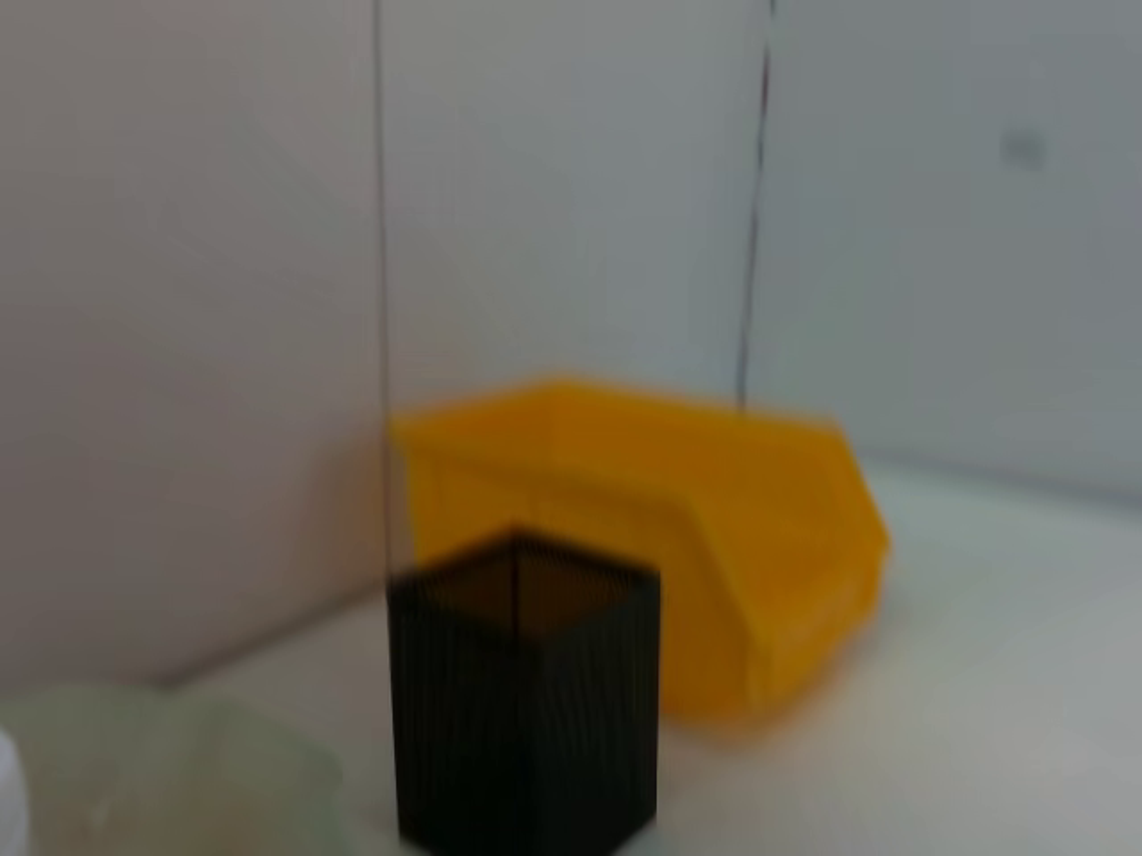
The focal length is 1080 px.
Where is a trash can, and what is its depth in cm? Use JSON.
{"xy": [661, 518], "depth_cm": 45.6}
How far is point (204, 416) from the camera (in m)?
0.514
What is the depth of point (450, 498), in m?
0.541
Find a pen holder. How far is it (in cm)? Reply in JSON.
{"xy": [525, 703], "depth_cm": 35.2}
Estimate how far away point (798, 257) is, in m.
0.865
